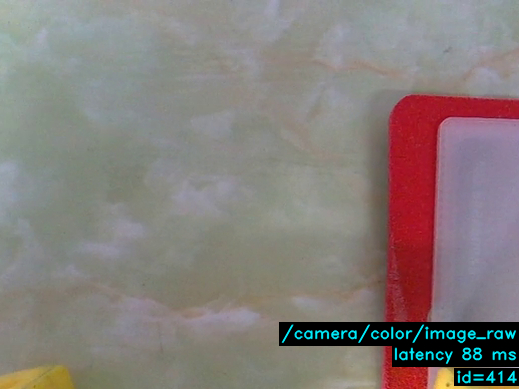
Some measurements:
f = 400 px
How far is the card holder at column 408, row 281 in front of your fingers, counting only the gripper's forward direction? About 1.3 centimeters, forward only.
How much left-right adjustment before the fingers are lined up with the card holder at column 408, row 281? Roughly 3.9 centimeters right.
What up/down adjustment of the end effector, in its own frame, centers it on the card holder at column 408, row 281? 1.6 centimeters up.
